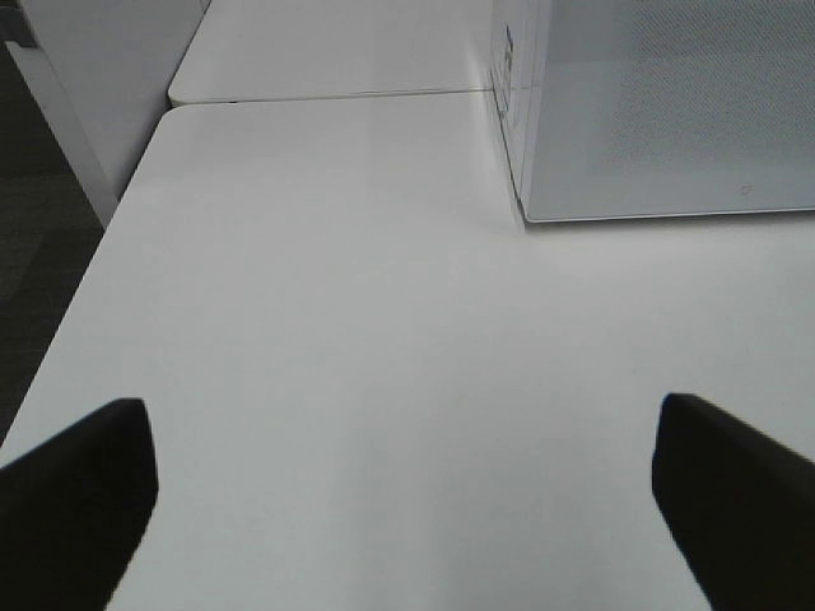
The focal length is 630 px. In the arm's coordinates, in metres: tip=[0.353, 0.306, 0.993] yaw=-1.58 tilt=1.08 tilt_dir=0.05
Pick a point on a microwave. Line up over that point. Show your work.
Microwave: at (643, 107)
Where the gripper would land: below the picture
Gap right in the picture ~ 0.159 m
Gap up in the picture ~ 0.331 m
Picture right, in the arm's axes = (cos(yaw), sin(yaw)) = (cos(-1.58), sin(-1.58)) = (-0.009, -1.000)
Picture up, in the arm's axes = (-sin(yaw), cos(yaw)) = (1.000, -0.009)
Move = gap right * picture right + gap up * picture up = 0.159 * (-0.009, -1.000) + 0.331 * (1.000, -0.009) = (0.330, -0.162) m
Target = tip + move = (0.353, 0.306) + (0.330, -0.162) = (0.683, 0.144) m
Length of the move = sqrt(0.330**2 + (-0.162)**2) = 0.368 m
Lined up before the move (within 0.02 m)? 0.368 >= 0.02, so no
